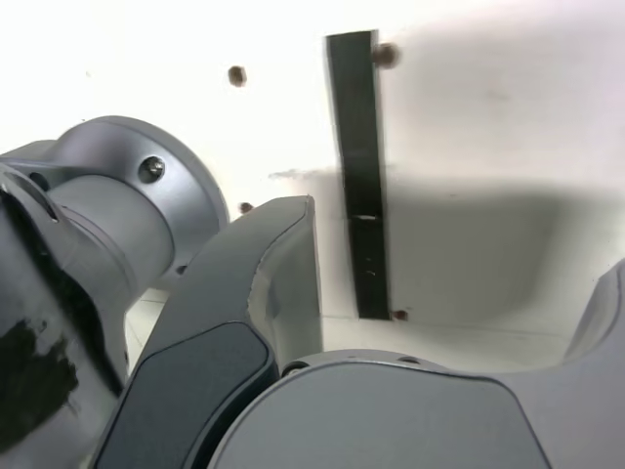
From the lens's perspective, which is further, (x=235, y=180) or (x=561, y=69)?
(x=235, y=180)

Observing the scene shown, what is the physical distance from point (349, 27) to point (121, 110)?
0.118 metres

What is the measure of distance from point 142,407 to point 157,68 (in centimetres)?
15.6

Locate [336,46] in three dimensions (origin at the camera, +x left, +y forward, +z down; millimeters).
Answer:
(-11, 149, -74)

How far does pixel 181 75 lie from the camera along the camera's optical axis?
0.171 m

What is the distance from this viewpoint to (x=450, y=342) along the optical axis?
218 millimetres

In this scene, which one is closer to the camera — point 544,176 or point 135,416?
point 135,416

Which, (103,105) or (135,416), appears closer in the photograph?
(135,416)

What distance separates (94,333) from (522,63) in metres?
0.194

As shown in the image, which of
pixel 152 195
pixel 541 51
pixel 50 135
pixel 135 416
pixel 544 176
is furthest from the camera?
pixel 50 135

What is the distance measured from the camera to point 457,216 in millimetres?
175

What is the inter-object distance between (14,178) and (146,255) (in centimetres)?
6.4

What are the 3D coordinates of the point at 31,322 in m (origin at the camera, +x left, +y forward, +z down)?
(0.091, 0.124, 0.029)

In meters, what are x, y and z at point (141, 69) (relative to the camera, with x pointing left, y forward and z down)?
(0.078, 0.174, -0.076)

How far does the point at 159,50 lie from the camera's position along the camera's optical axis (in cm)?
16.7

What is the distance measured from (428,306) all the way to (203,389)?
0.166 m

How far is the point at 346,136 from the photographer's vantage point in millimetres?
168

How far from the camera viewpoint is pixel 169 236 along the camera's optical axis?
0.192 metres

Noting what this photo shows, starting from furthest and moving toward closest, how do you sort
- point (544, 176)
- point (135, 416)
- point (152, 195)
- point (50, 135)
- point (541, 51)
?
point (50, 135) → point (152, 195) → point (544, 176) → point (541, 51) → point (135, 416)

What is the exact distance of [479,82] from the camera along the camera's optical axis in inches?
5.65

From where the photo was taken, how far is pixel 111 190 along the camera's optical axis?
0.176m

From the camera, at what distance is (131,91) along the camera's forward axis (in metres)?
0.181

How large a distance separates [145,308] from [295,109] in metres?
0.186
